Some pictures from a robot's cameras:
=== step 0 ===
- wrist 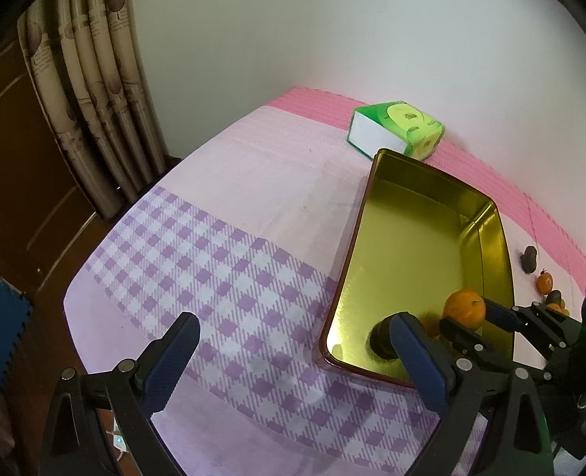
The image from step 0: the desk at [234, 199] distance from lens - 26.0 cm
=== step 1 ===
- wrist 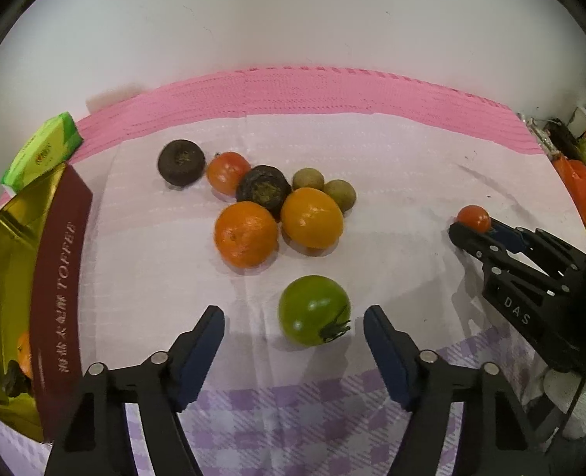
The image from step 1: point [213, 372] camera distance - 11.6 cm
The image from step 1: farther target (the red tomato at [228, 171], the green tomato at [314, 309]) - the red tomato
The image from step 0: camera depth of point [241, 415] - 14.1 cm
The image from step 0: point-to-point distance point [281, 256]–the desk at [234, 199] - 9.0 cm
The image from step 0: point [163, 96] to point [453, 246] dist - 98.6 cm
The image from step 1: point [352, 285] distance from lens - 14.6 cm
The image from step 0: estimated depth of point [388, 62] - 34.2 cm
